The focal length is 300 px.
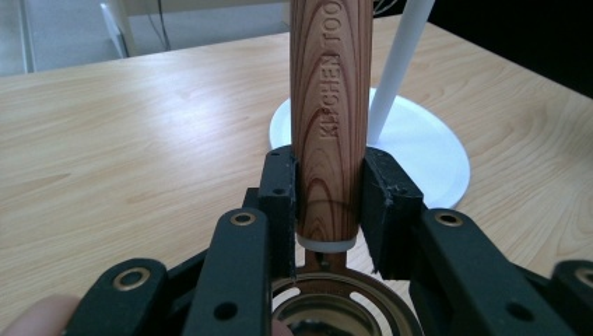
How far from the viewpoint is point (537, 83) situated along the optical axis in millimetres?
494

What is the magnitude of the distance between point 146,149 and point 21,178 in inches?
3.85

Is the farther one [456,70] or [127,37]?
[127,37]

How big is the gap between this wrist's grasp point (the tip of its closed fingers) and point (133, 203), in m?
0.197

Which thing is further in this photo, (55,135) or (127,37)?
(127,37)

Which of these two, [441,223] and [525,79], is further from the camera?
[525,79]

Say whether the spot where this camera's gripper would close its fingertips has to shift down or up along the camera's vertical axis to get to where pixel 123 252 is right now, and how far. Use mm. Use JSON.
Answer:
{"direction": "down", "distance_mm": 54}

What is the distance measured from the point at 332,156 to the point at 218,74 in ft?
1.132

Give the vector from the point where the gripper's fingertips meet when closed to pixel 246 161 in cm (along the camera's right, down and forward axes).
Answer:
(-5.8, -1.4, 18.1)

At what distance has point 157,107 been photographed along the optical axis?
1.110ft

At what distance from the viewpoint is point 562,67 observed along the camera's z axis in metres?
0.956

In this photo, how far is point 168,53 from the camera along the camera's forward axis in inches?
16.66

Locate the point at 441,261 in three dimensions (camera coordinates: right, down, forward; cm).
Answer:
(3.0, 1.9, 6.3)

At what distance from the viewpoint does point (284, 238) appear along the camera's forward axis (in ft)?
0.263

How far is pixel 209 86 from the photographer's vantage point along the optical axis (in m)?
0.379

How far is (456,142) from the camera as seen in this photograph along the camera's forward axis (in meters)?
0.336

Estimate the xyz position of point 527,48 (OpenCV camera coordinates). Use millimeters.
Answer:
(773, -400, 1005)

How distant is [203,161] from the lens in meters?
0.289

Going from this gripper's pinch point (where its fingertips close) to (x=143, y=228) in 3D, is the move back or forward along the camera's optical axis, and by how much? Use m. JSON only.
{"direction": "forward", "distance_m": 0.119}

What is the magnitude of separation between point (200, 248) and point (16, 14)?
259.0 centimetres

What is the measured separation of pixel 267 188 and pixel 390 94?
9.01 inches

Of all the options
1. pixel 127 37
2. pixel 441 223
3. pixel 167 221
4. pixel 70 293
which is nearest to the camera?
pixel 441 223

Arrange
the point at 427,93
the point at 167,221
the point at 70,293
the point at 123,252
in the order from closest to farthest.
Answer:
1. the point at 70,293
2. the point at 123,252
3. the point at 167,221
4. the point at 427,93

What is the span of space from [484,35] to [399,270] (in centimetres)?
129.1

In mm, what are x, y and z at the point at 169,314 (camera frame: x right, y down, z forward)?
(-27, 31, 63)

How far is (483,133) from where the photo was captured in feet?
1.227

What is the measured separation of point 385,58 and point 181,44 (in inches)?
69.44
